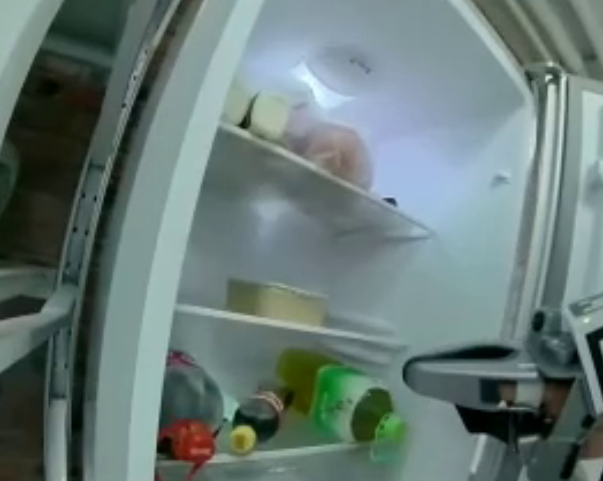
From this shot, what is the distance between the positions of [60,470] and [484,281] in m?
0.807

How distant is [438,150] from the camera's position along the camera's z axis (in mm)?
612

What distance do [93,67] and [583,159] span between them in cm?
83.8

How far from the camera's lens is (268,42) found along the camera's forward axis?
1.762 feet

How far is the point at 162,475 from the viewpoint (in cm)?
26.7

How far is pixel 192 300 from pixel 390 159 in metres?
0.468

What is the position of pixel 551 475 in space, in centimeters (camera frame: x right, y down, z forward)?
(19.2, 17.2, 18.2)

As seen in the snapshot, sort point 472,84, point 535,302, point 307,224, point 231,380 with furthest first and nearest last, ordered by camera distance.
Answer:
1. point 307,224
2. point 231,380
3. point 472,84
4. point 535,302

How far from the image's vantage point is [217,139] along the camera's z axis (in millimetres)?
430

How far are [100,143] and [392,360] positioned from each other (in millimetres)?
642

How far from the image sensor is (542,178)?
444mm

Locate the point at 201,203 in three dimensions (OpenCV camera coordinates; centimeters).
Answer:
(-18.3, -7.1, 65.8)

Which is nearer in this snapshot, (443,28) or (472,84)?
(443,28)

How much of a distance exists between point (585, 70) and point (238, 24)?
6.779ft

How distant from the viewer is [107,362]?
19.2 cm

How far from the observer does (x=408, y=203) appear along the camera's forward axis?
0.635m

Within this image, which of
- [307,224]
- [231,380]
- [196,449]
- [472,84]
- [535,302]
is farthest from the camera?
[307,224]

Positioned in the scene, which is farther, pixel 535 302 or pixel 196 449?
pixel 535 302

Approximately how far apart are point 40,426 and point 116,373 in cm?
61.1

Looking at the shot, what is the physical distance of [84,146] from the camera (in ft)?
2.158

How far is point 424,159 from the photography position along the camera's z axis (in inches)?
24.88

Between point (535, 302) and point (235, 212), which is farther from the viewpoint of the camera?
point (235, 212)

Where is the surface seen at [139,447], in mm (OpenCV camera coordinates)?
(-110, 126, 191)
